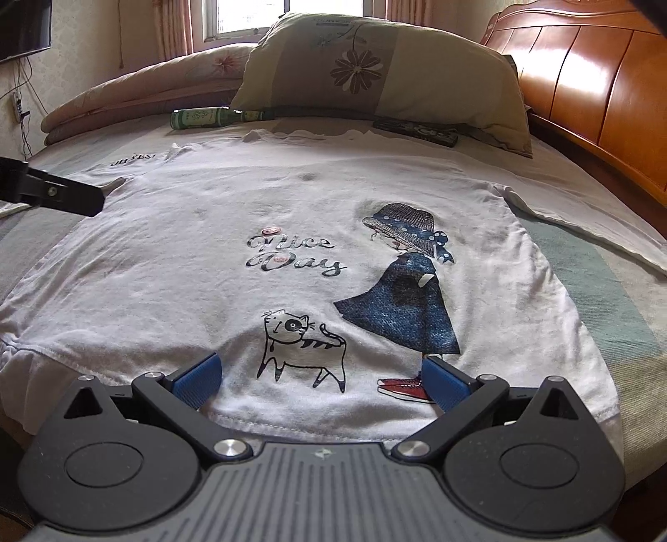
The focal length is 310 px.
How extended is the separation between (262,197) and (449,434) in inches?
10.43

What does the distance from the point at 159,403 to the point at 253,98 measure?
0.71 meters

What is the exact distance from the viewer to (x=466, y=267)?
209 mm

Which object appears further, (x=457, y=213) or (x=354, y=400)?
(x=457, y=213)

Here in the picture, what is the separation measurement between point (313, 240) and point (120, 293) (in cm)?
14.8

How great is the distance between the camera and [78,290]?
0.611 feet

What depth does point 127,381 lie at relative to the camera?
135 millimetres

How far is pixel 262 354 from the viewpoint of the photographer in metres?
0.15

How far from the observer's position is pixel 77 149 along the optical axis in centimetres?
61.9

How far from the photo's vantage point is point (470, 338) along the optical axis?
161mm

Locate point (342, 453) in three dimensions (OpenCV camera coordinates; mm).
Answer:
(4, 34, 57)

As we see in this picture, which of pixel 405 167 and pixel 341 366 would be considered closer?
pixel 341 366

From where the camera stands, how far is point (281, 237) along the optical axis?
9.18 inches

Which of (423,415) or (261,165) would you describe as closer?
(423,415)

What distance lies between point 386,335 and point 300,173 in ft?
0.76

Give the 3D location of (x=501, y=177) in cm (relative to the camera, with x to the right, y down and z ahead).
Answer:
(24.6, -14.9, 35.7)

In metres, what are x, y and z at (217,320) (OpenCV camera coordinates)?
(-0.060, 0.020, 0.168)

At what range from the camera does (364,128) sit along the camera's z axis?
20.74 inches

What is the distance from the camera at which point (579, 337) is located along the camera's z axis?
0.485 ft

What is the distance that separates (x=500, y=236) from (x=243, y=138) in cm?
42.9

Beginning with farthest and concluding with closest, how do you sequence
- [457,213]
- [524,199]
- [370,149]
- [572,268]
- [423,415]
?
[370,149]
[524,199]
[457,213]
[572,268]
[423,415]

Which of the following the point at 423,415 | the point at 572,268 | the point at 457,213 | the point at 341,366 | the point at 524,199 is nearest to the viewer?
the point at 423,415

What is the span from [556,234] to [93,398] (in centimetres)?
36.3
